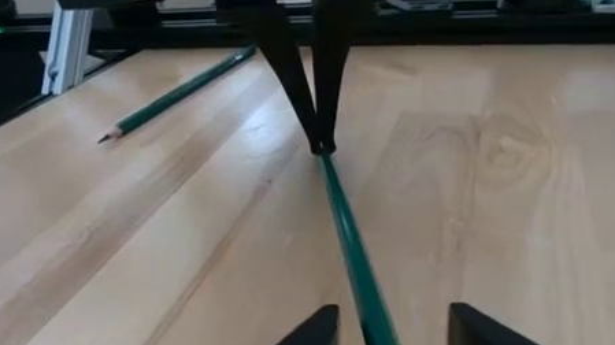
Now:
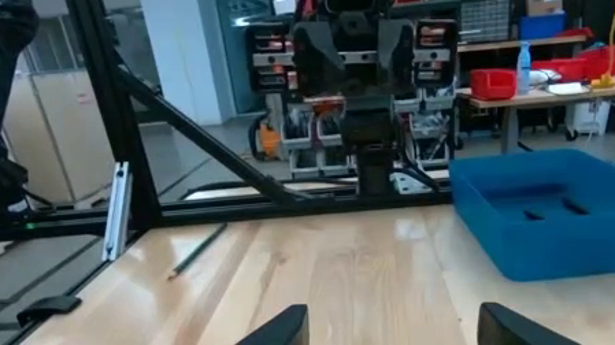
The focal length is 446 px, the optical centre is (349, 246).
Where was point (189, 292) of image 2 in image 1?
[118, 176]
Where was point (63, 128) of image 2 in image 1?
out of view
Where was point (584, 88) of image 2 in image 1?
out of view
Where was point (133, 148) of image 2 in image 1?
out of view
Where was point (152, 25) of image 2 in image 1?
out of view
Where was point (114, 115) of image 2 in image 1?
out of view
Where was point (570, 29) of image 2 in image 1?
out of view
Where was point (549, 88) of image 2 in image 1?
out of view
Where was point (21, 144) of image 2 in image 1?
out of view
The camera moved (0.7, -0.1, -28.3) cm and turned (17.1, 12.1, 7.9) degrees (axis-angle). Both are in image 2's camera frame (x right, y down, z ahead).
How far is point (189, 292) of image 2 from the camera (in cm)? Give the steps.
Same point in image 1: (118, 176)
Lens distortion: small
Corrected for the turn = (118, 176) rotated by (-17.1, -12.1, -7.9) degrees = (-21, 355)
Shift in x = -21 - 189 = -210 px
Pixels from centre = -21 - 349 = -370 px
Depth = (focal length * move right - pixels from centre * move ahead) / shift = (446 * 0.7 - (-370) * (-28.3)) / (-210) = (312.2 - 10471) / (-210) = -10158.8 / (-210) = 48.4 cm
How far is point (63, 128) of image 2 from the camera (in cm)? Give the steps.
Same point in image 1: out of view, so can't triangulate
Depth: about 330.9 cm
